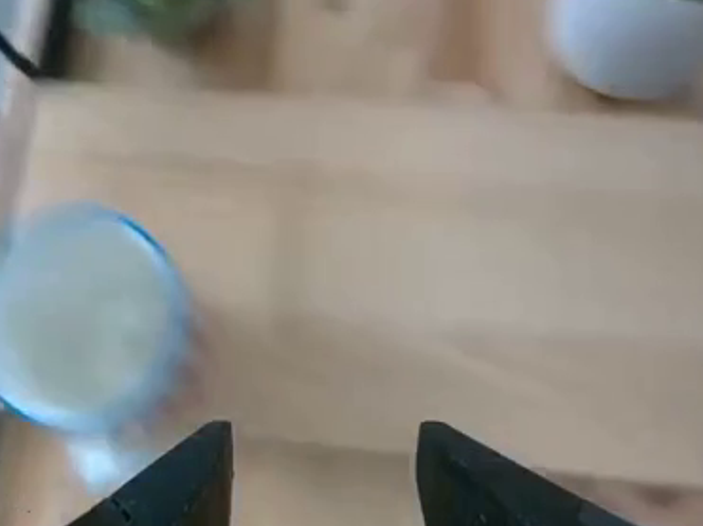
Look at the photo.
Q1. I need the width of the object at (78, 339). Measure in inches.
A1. Edge to edge, the object at (78, 339) spans 3.3 in.

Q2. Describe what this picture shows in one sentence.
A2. A blurry view looking down at a pale wooden surface, with a round blue-rimmed object on the left, a rounded white object at the top right and two black gripper fingers at the bottom.

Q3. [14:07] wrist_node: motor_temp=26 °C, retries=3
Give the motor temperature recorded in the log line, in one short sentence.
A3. The motor temperature was 26 °C.

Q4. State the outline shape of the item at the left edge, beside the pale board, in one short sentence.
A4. It looks round.

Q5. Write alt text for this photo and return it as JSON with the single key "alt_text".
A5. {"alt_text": "Blurry close view of a light wooden board with a blue-edged circular item to the left and dark gripper jaws in the foreground"}

